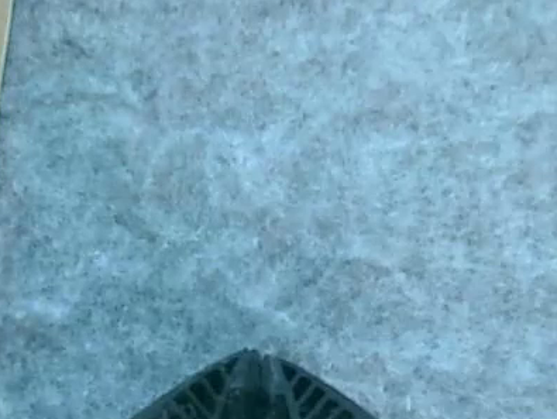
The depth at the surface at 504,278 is 13 cm.
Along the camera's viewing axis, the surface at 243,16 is 15 cm out.
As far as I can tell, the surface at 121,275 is 14 cm from the camera.
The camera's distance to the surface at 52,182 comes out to 15 cm.
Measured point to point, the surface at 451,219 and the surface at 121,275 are 7 cm apart.
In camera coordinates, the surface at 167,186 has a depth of 15 cm.
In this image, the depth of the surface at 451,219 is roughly 13 cm.
